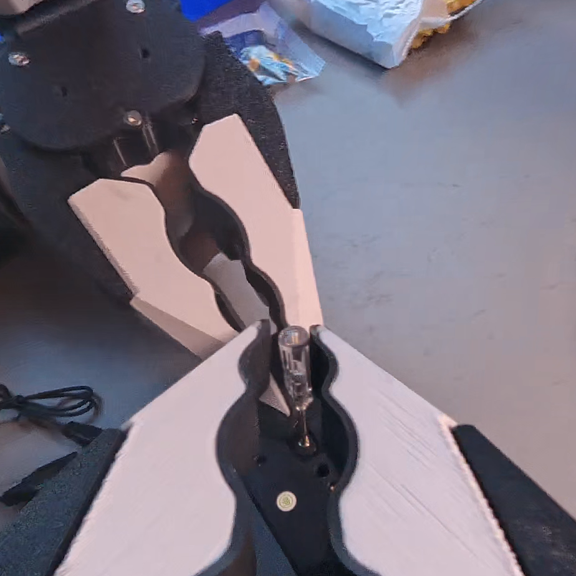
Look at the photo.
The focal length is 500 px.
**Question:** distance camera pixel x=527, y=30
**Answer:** 16.1 inches

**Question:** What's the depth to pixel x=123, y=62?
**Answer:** 7.5 inches

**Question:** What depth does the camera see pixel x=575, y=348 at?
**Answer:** 8.7 inches

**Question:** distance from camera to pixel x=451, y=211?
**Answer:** 11.6 inches

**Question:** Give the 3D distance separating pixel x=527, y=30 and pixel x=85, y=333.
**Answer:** 14.9 inches

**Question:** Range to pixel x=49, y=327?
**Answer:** 11.4 inches

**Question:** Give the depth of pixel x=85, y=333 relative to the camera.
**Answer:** 11.1 inches

